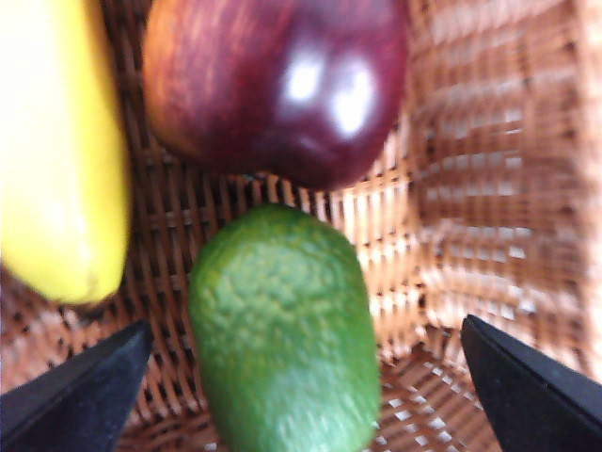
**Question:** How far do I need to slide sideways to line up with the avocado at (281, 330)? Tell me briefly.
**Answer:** Approximately 7 mm to the left.

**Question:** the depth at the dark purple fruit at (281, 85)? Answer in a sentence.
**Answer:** It's 89 mm away.

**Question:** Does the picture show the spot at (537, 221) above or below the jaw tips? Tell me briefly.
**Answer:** The spot at (537, 221) appears above the jaw tips in the picture.

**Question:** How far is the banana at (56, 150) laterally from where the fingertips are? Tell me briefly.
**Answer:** 60 mm to the left, roughly.

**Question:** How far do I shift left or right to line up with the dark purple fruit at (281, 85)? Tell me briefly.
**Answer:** Estimate: 6 mm to the left.

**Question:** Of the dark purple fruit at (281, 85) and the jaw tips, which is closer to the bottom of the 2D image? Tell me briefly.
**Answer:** The jaw tips are nearer the bottom of the 2D image than the dark purple fruit at (281, 85).

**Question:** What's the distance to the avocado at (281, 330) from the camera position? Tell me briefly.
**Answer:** Around 99 mm.

